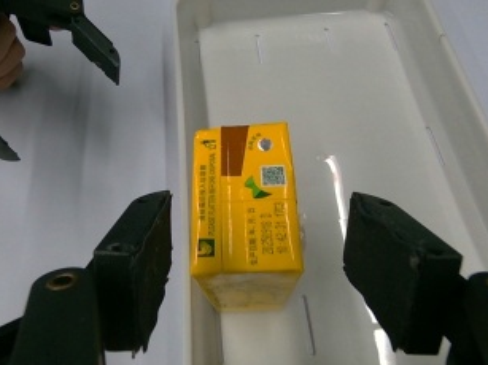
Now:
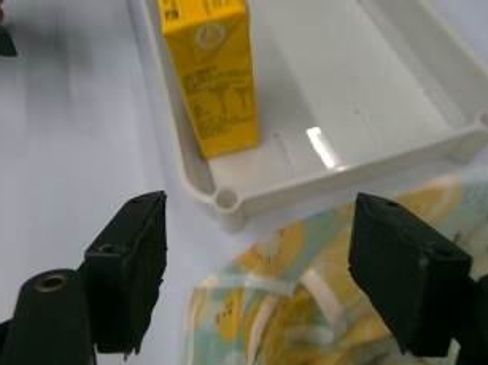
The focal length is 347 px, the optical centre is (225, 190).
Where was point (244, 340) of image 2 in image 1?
out of view
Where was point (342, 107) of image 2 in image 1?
hidden
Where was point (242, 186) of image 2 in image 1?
[249, 360]
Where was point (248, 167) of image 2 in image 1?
[261, 335]
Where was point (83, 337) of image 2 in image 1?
on the gripper
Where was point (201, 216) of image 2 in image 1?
out of view
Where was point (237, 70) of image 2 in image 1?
[270, 288]
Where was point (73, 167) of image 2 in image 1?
hidden
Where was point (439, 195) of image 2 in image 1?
out of view
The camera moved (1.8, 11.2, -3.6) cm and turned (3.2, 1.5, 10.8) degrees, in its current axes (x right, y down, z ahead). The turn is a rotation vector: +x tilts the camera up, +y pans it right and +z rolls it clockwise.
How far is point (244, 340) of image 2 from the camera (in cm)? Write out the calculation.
Match in image 1: out of view, so can't triangulate
Estimated depth ≈ 17.7 cm
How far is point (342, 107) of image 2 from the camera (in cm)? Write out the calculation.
Match in image 1: hidden, so can't triangulate
Estimated depth ≈ 26.1 cm
